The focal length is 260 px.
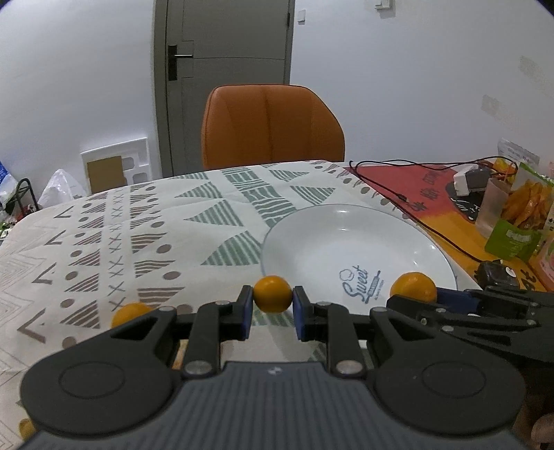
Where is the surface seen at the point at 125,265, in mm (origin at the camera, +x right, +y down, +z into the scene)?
(-173, 40, 263)

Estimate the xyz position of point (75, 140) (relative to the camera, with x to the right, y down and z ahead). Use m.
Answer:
(-1.268, -0.580, 1.199)

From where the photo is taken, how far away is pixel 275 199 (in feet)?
1.30

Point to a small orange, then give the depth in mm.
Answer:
(272, 294), 146 mm

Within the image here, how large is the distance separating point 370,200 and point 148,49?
1.55m

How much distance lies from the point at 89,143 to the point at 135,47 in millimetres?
670

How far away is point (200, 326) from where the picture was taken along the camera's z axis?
0.08 meters

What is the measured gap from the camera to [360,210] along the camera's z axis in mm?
323

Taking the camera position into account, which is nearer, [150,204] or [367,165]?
[150,204]

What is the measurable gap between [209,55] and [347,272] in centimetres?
160.7

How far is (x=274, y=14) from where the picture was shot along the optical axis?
1262mm

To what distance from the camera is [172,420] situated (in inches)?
1.53

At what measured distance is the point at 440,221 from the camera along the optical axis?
1.331ft

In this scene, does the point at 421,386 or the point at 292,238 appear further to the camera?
the point at 292,238

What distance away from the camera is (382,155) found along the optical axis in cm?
105.2

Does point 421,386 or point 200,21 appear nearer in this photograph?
point 421,386

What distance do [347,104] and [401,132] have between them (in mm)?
380

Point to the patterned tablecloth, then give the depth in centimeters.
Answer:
(145,222), 32.9 centimeters

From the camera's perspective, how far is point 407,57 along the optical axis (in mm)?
744
